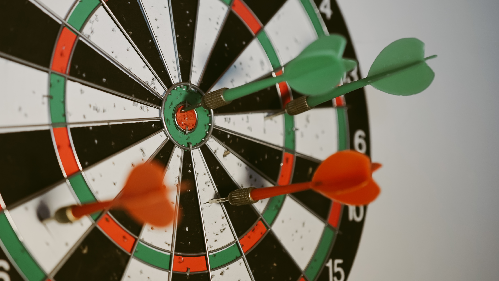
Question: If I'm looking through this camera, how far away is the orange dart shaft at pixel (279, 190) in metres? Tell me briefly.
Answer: It's roughly 0.285 m from the lens.

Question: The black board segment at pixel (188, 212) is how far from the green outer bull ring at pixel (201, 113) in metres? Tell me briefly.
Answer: It's about 0.060 m.

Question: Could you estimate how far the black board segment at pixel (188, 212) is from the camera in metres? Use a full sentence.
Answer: The black board segment at pixel (188, 212) sits about 0.313 m away.

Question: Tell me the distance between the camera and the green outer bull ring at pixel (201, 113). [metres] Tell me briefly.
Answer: 0.323 m or so.

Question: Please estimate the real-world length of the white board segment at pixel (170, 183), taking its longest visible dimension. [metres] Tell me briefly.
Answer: Approximately 0.056 m.

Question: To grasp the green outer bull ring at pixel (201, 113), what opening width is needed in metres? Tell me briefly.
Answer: Just about 0.040 m.

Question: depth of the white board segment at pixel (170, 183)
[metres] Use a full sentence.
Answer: The camera is 0.307 m from the white board segment at pixel (170, 183).

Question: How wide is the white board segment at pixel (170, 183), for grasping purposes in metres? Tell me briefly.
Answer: Probably around 0.018 m.

